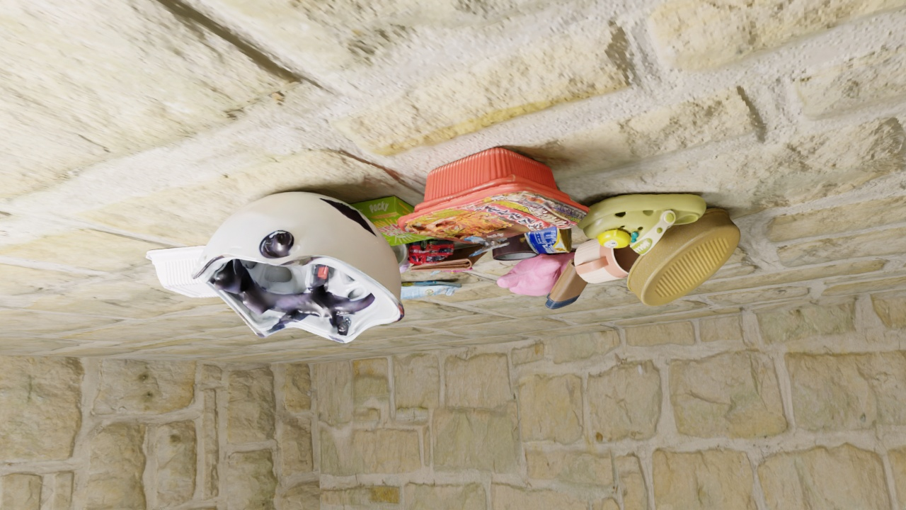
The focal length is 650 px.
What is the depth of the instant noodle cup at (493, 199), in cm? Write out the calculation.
Opposite edges: (397, 223), (570, 197)
Actual span across the line of sight ≈ 20.8 cm
Apparent span = √((570 − 397)² + (223 − 197)²) = 175 px
Depth = focal length × actual span / apparent span = 650 × 20.8 / 175 = 77.3 cm
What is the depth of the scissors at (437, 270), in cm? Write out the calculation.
Opposite edges: (410, 270), (470, 270)
Actual span across the line of sight ≈ 12.2 cm
Apparent span = 470 − 410 = 60 px
Depth = focal length × actual span / apparent span = 650 × 12.2 / 60 = 132.2 cm
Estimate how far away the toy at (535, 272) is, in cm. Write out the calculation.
Opposite edges: (497, 283), (574, 254)
Actual span across the line of sight ≈ 16.3 cm
Apparent span = √((574 − 497)² + (283 − 254)²) = 82 px
Depth = focal length × actual span / apparent span = 650 × 16.3 / 82 = 129.2 cm
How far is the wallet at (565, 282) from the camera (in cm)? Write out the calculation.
Opposite edges: (573, 261), (545, 305)
Actual span across the line of sight ≈ 9.9 cm
Apparent span = √((573 − 545)² + (305 − 261)²) = 52 px
Depth = focal length × actual span / apparent span = 650 × 9.9 / 52 = 123.8 cm
